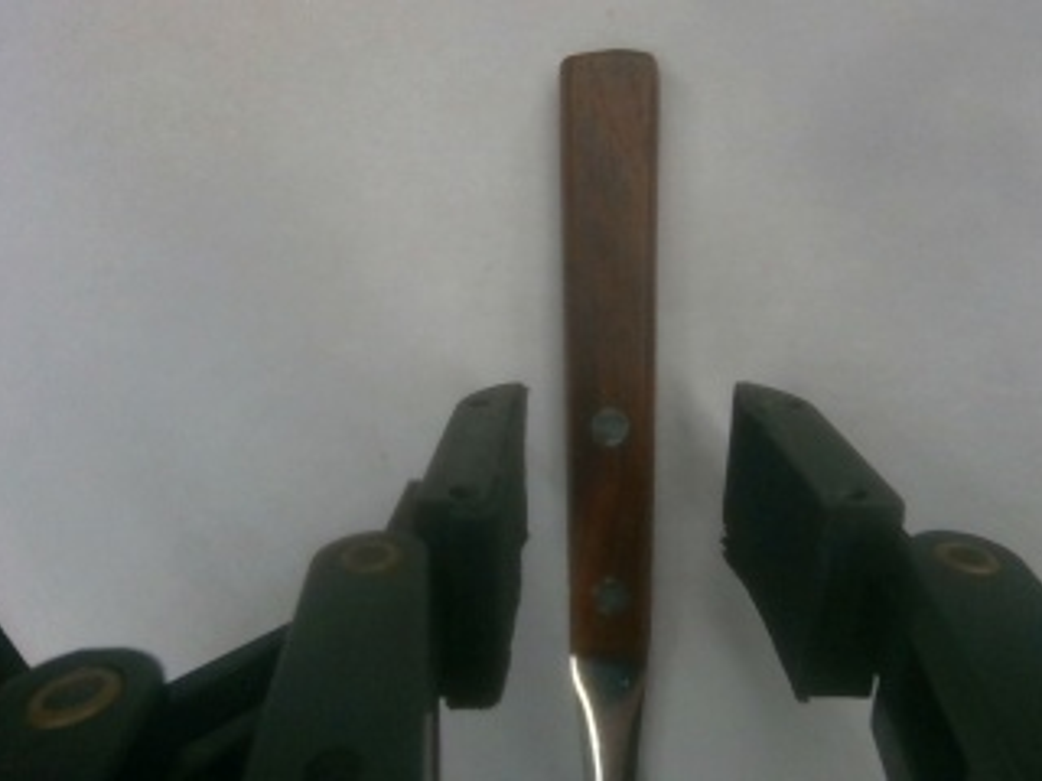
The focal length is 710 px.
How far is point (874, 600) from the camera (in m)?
0.072
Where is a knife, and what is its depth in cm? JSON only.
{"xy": [607, 76], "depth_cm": 11.4}
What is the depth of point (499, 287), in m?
0.126
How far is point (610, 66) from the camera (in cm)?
11.4
